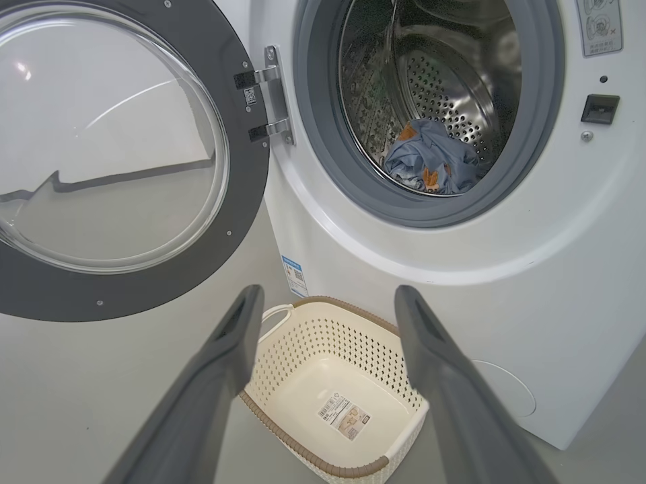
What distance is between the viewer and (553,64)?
0.252 meters

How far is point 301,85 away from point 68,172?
0.303 m

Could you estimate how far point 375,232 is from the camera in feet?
1.625

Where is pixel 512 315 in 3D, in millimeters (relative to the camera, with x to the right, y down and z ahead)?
(215, 84, 376)

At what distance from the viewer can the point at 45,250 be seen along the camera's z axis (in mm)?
374

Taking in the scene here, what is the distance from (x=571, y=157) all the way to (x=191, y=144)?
0.414 m

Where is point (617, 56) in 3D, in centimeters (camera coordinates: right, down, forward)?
(20.7, -13.1, 22.4)

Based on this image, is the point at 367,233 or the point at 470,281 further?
the point at 367,233

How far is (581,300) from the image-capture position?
1.024 ft

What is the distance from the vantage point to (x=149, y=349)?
0.711m

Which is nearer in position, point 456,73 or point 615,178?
point 615,178

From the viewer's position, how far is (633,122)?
0.232 metres

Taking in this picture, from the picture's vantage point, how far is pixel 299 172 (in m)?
0.543

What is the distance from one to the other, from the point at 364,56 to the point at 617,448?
2.343ft

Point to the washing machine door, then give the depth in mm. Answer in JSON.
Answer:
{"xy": [83, 160], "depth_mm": 360}

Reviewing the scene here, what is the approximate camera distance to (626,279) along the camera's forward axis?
0.903 feet

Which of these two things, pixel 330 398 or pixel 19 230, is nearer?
pixel 19 230

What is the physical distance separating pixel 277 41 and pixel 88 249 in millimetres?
366
